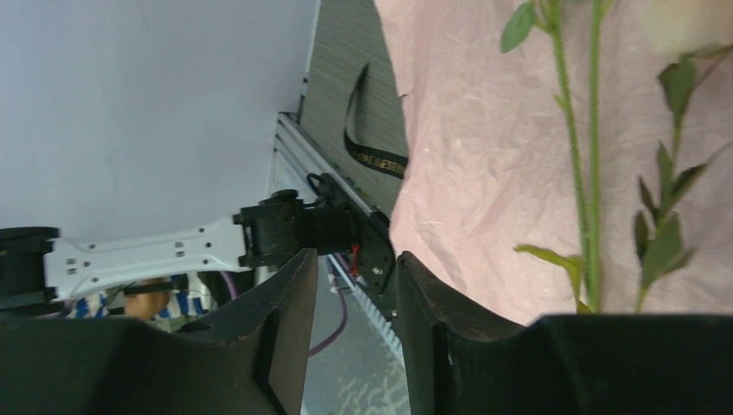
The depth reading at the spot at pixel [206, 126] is sixty-five centimetres.
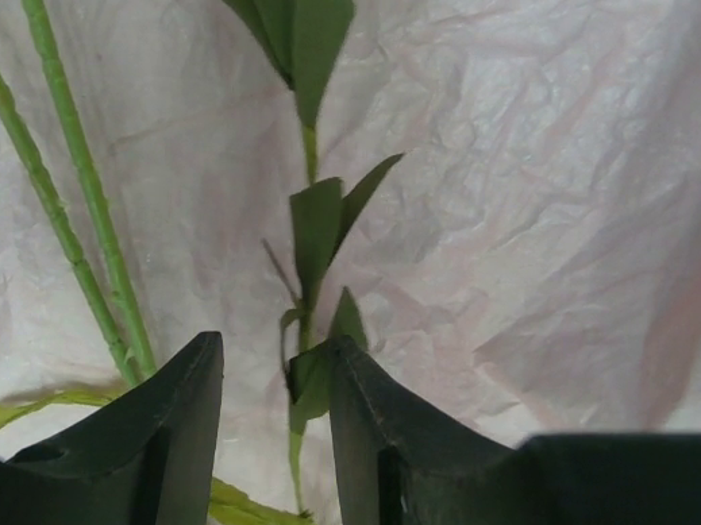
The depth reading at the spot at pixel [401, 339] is eighteen centimetres.
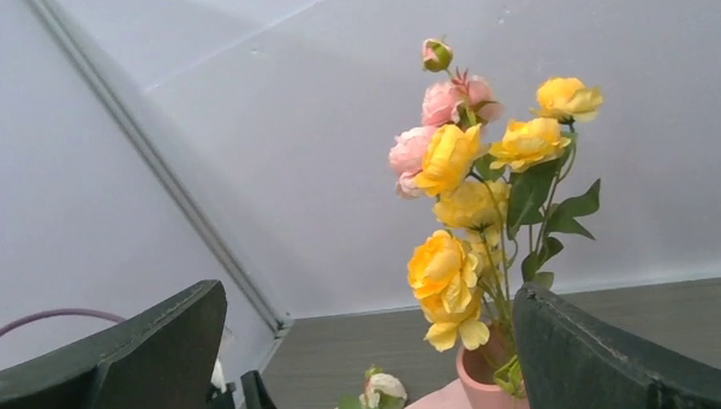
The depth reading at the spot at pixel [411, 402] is eighty-two centimetres.
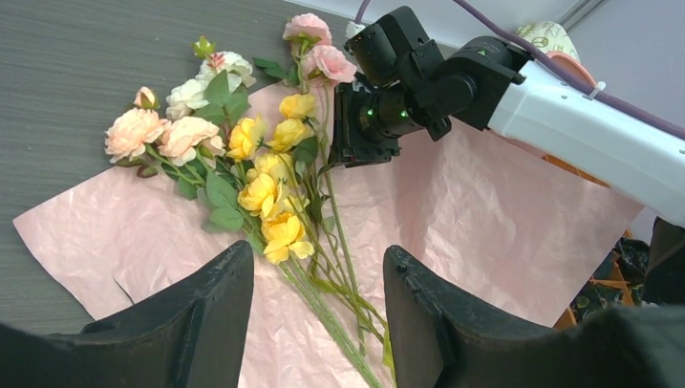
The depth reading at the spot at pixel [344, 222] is fifty-seven centimetres.
